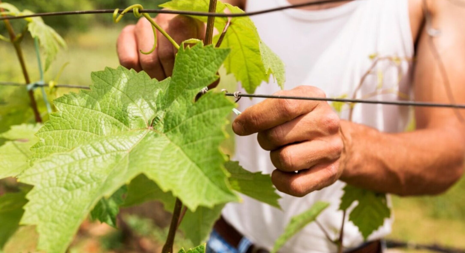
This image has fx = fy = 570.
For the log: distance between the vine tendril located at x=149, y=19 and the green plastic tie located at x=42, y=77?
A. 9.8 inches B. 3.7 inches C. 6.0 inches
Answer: A
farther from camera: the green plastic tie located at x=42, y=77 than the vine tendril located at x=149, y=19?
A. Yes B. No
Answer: A
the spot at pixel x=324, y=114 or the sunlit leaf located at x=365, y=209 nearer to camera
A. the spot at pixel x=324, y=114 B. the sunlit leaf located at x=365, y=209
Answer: A
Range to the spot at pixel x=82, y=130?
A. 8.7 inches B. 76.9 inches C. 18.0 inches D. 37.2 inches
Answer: C
